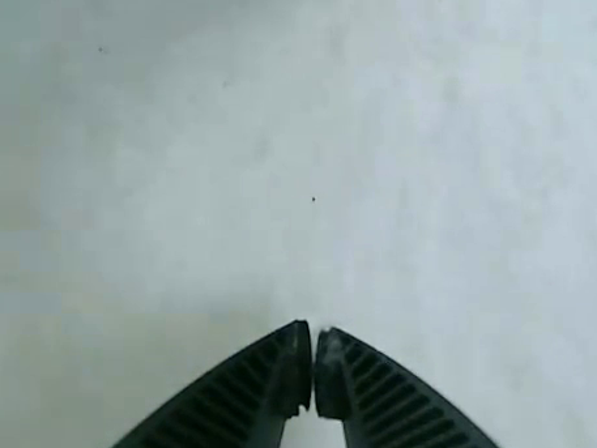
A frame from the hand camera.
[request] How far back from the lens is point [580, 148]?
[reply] 15.8 cm
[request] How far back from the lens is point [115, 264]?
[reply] 15.9 cm
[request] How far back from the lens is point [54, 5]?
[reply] 18.3 cm
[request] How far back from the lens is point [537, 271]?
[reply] 14.9 cm
